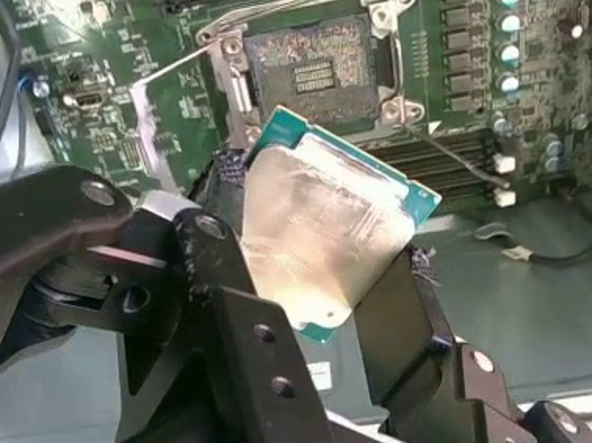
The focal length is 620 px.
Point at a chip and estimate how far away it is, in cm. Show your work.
Position in the image: (324, 230)
Edges: (244, 190), (382, 270)
Size in pixels = sqrt((382 - 244)^2 + (270 - 190)^2) = 160 px
Real size: about 3.9 cm
Distance = focal length * real size / size in pixels = 620 * 3.9 / 160 = 15.1 cm
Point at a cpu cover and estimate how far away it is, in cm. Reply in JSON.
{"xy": [238, 85], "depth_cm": 29.9}
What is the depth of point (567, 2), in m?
0.280
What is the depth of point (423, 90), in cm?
30.5
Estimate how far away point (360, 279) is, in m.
0.152
